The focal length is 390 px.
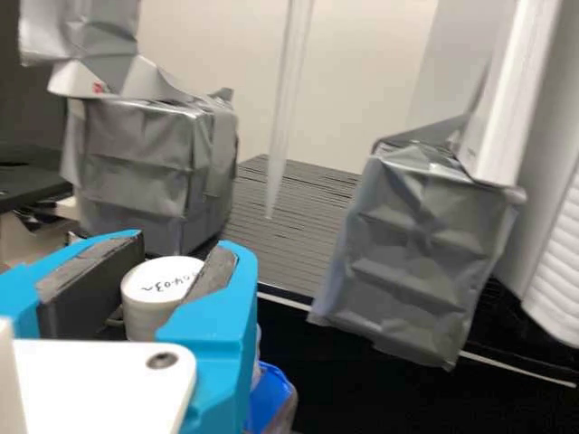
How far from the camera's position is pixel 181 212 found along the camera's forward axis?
0.955 ft

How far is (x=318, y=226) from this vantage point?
0.440m

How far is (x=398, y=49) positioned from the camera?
0.709 m

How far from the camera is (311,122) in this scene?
0.790 meters

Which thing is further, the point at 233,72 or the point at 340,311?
the point at 233,72

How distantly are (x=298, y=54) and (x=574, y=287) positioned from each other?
0.628 ft

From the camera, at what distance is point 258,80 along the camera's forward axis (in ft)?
2.634

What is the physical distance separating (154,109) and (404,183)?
17.7 centimetres

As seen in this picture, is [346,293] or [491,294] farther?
[491,294]

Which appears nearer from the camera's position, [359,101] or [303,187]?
[303,187]

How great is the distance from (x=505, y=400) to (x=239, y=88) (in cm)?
71.8

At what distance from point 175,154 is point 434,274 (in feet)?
0.625

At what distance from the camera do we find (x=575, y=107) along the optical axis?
0.729 ft

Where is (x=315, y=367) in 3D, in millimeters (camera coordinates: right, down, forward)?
(20, 116, 306)

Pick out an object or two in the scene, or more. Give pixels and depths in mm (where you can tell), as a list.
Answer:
- blue label [271,398]: 217 mm
- white cap [161,287]

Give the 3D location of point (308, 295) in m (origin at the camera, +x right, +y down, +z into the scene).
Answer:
(0.015, 0.058, 0.294)

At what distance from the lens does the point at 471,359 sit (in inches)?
10.84

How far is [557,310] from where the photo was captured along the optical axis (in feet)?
0.694
